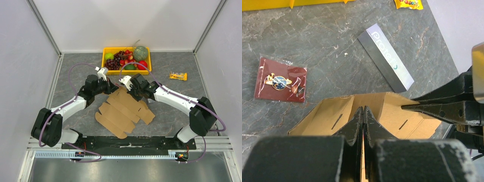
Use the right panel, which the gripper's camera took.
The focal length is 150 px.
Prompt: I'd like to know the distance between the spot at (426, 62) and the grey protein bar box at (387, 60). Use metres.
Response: ~0.235 m

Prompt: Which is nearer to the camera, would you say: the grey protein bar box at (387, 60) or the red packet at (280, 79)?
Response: the red packet

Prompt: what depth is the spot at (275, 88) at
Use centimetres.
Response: ~22.2 cm

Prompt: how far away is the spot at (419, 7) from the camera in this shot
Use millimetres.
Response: ~513 mm

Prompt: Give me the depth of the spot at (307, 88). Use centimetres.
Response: ~25.6 cm

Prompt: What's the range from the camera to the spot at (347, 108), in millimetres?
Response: ~189 mm

